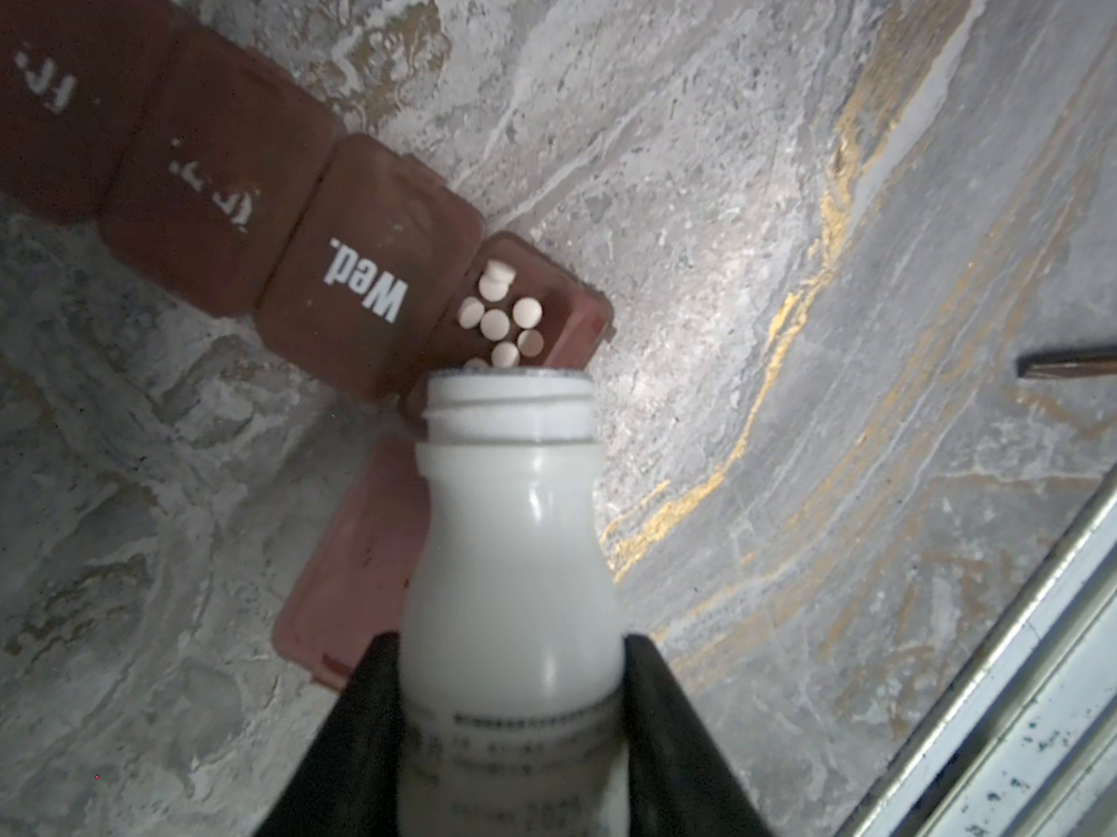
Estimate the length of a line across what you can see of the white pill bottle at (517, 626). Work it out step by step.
Physical size: about 3.1 cm
Edges: (402, 626), (621, 626)
Apparent size = 621 - 402 = 219 px
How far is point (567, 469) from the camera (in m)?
0.078
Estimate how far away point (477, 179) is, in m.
0.119
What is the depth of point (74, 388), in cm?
12.4
